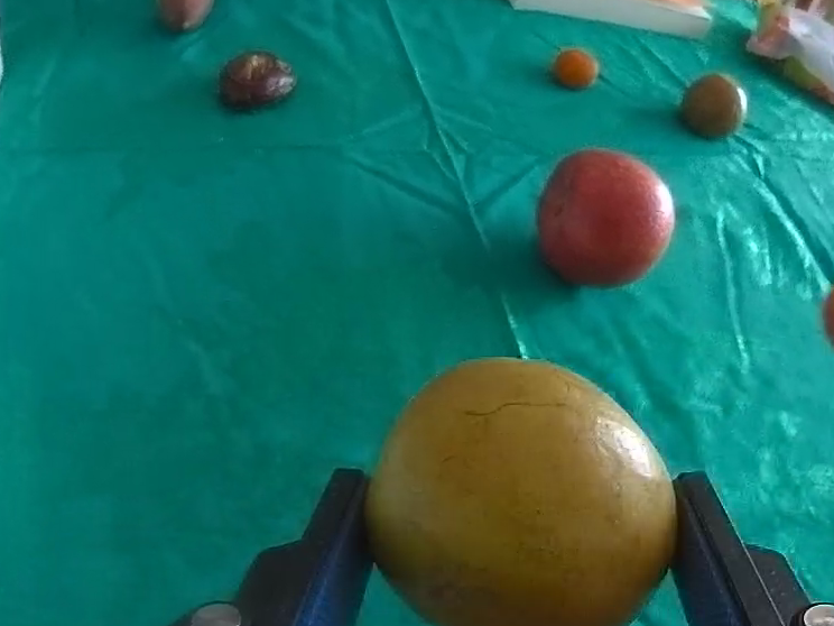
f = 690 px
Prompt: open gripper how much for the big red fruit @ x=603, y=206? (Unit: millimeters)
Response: 65 millimeters

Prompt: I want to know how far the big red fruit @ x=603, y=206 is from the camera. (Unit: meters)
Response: 0.31 meters

